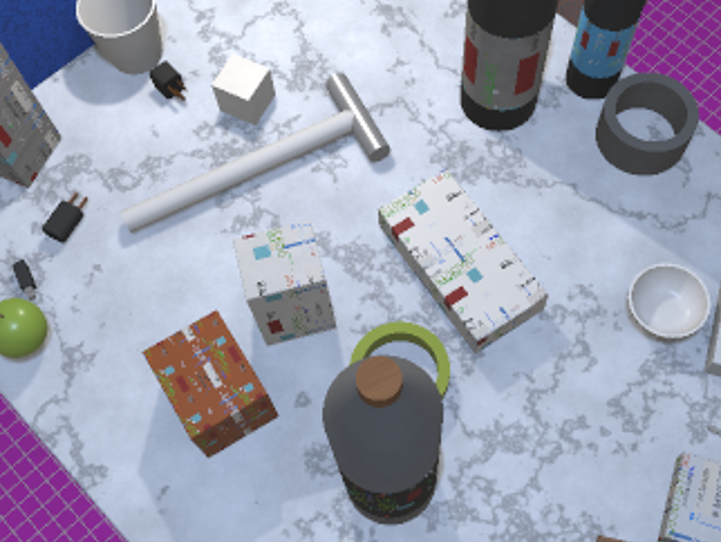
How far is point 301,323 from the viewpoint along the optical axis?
0.88 meters

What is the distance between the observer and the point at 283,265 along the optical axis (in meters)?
0.82

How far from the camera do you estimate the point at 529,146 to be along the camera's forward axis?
997mm

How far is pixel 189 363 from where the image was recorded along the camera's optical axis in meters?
0.83

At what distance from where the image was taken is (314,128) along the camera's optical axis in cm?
99.2

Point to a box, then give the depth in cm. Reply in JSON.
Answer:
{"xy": [285, 283], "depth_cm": 80.9}

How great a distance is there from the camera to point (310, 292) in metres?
0.82

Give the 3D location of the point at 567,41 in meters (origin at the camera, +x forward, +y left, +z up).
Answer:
(1.056, -0.244, 0.268)

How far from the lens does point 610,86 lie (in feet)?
3.29

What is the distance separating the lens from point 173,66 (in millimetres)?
1071

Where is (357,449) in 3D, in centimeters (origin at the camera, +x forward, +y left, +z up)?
(60.9, 0.2, -12.4)

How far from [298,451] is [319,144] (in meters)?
0.34

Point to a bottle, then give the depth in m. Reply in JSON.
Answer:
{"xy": [386, 435], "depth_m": 0.594}
